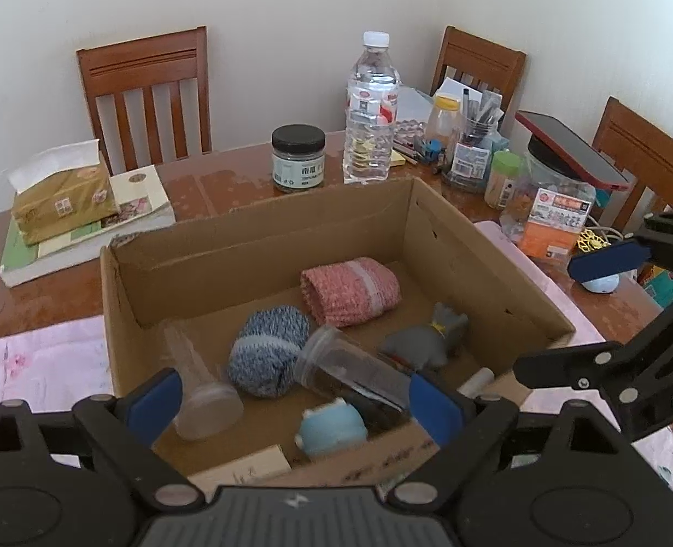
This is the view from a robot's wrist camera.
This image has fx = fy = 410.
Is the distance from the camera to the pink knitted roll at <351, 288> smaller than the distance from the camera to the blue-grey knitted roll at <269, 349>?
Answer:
No
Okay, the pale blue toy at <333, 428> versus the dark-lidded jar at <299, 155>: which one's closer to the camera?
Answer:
The pale blue toy
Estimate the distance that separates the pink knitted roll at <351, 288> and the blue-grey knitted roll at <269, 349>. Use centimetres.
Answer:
10.2 centimetres
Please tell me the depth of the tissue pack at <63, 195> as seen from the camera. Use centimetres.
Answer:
39.0 centimetres
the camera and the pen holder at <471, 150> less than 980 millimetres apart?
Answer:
Yes
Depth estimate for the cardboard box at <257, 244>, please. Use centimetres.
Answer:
35.5 centimetres
